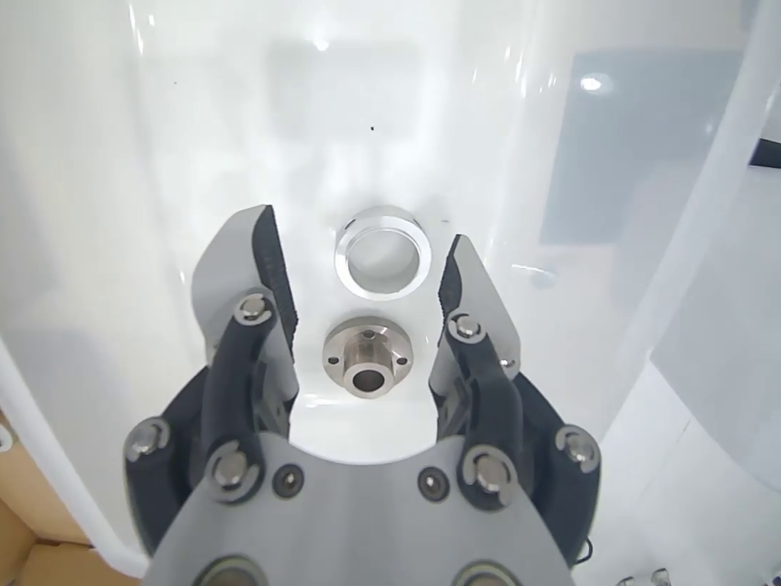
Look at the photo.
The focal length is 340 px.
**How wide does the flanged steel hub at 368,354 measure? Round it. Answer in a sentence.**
The true width of the flanged steel hub at 368,354 is 5 cm.

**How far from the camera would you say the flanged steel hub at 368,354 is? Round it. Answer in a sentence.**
The distance between the lens and the flanged steel hub at 368,354 is 19 cm.

